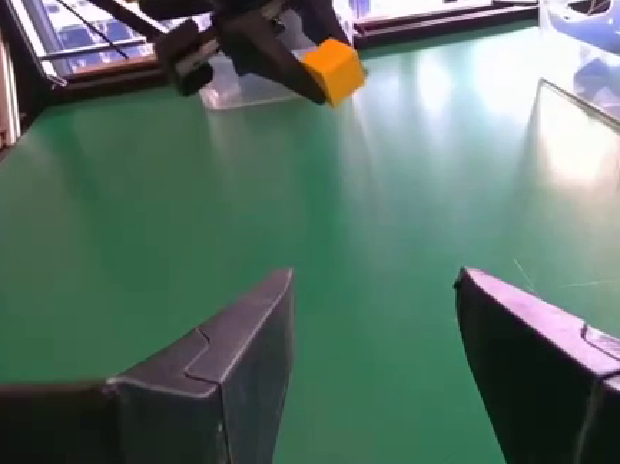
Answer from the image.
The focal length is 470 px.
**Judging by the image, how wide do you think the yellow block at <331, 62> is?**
3.1 cm wide.

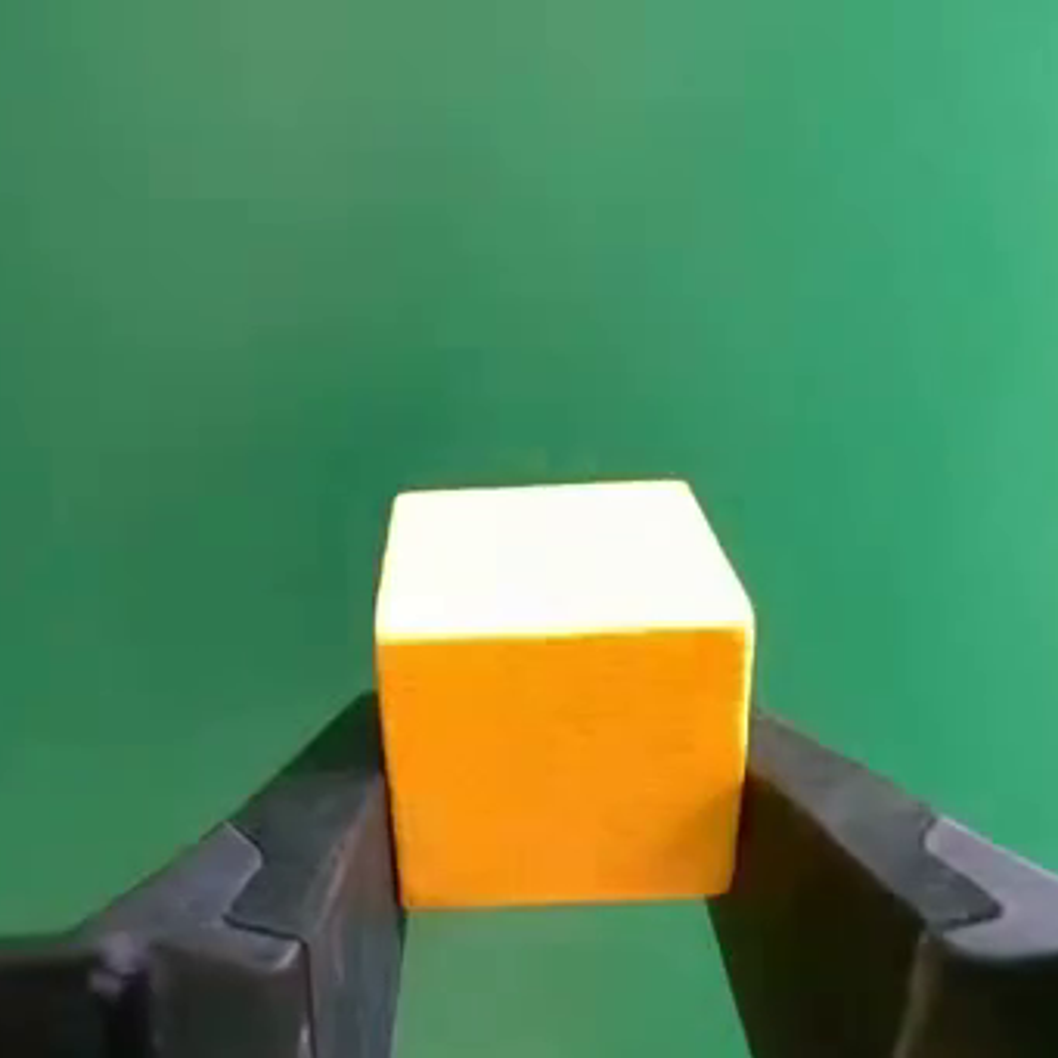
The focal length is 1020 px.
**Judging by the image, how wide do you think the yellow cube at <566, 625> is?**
2.9 cm wide.

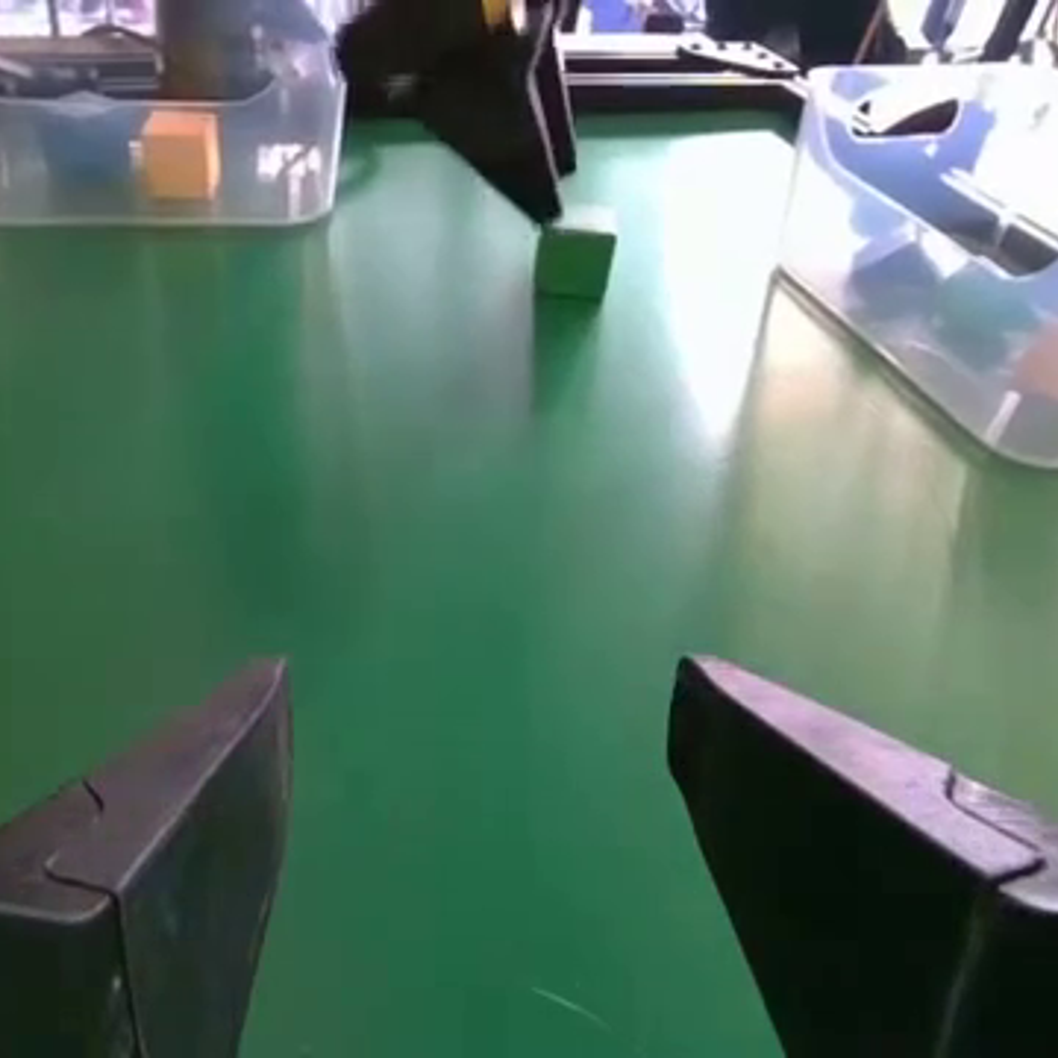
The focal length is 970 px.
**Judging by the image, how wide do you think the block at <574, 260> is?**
3.3 cm wide.

